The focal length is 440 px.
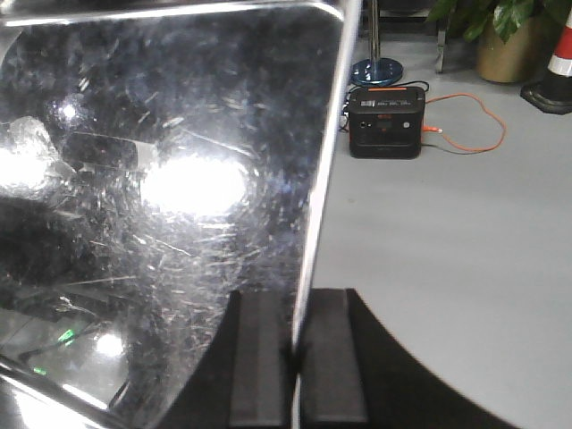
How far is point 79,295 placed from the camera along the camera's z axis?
17.5 cm

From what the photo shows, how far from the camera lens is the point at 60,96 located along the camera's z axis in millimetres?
188

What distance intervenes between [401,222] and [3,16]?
5.046ft

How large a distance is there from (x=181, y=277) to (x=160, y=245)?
0.045 ft

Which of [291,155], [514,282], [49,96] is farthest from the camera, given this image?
[514,282]

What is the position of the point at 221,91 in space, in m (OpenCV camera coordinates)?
(-0.022, -0.037, 0.151)

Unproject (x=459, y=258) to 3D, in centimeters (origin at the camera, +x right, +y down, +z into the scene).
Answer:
(54.4, 18.4, 138.9)

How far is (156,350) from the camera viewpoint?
0.534ft

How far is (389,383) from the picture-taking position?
0.260ft

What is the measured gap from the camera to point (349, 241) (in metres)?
1.729

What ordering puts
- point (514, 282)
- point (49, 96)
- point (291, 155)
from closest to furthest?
point (291, 155) < point (49, 96) < point (514, 282)

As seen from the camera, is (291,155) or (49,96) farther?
(49,96)

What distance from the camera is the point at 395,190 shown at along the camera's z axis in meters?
1.687

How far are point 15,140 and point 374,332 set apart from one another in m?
0.181

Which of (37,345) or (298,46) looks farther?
(37,345)

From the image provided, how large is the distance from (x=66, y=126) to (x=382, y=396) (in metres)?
0.158

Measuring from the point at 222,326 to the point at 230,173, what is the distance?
61 millimetres

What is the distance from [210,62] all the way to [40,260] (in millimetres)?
109

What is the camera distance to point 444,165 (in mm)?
1565

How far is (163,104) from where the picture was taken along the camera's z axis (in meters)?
0.156

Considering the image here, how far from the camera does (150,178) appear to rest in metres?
0.162

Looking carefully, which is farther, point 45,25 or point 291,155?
point 45,25

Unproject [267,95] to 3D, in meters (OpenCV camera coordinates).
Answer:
(-0.006, -0.034, 0.144)
